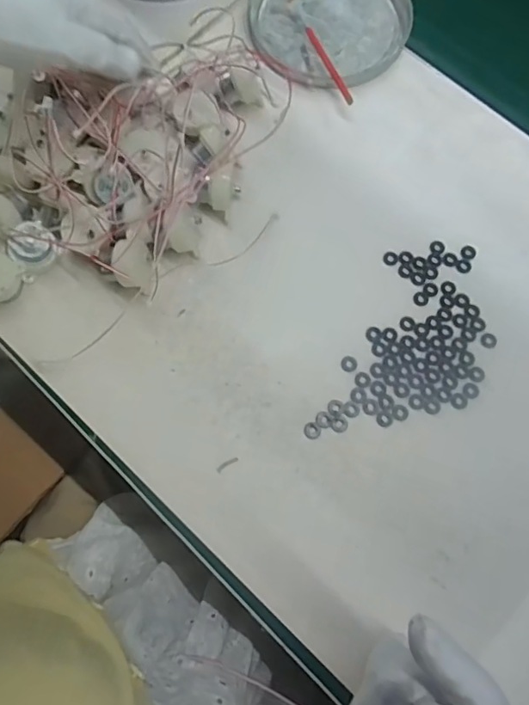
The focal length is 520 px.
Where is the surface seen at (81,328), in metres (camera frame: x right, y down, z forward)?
(-0.129, -0.017, 0.358)

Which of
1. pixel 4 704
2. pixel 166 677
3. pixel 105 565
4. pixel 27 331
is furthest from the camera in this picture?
pixel 105 565

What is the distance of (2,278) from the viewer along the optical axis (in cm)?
33.1

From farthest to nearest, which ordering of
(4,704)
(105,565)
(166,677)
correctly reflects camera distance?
(105,565) → (166,677) → (4,704)

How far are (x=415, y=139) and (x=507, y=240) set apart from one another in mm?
105

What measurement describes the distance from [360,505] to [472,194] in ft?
0.79

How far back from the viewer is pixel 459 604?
31.1cm

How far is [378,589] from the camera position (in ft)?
1.01

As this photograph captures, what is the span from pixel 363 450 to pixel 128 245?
20.3cm

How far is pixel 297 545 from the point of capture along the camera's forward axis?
0.32 meters

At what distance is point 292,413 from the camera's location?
1.115ft

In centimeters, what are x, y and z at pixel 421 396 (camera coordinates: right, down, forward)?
(10.4, 2.9, 34.6)

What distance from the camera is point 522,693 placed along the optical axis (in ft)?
0.98

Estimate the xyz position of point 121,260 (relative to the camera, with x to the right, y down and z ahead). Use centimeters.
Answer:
(-9.3, -6.0, 33.5)

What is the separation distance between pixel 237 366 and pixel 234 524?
10.1 centimetres

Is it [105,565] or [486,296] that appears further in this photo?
[105,565]

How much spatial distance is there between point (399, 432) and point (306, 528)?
0.09 metres

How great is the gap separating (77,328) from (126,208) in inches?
3.55

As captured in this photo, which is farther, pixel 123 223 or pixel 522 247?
pixel 522 247

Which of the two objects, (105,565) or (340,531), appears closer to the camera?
(340,531)

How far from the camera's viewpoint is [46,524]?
19.78 inches

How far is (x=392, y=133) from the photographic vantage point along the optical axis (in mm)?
401

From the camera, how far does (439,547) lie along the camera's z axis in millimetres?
320
